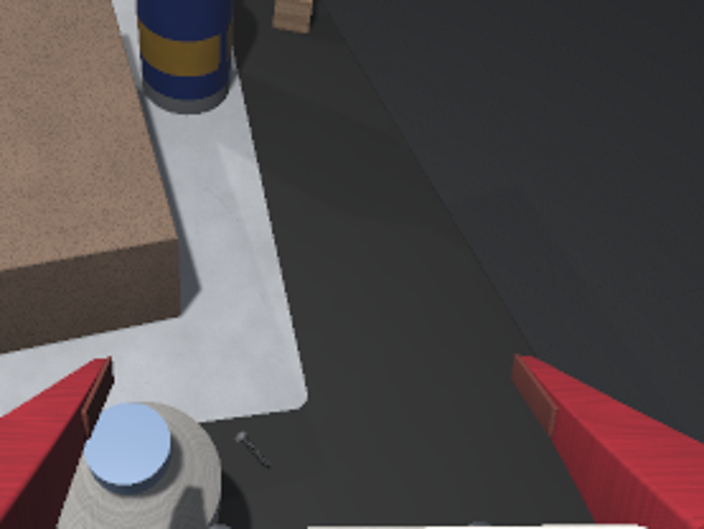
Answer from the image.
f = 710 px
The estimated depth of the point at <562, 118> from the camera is 1910 mm.
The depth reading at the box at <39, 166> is 376 mm.
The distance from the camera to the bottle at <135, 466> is 236 mm.
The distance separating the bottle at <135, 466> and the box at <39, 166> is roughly 210 mm.
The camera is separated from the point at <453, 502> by 407 mm.
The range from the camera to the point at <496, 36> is 2050 mm.
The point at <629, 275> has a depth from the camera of 1656 mm.
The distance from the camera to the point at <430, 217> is 521 mm.
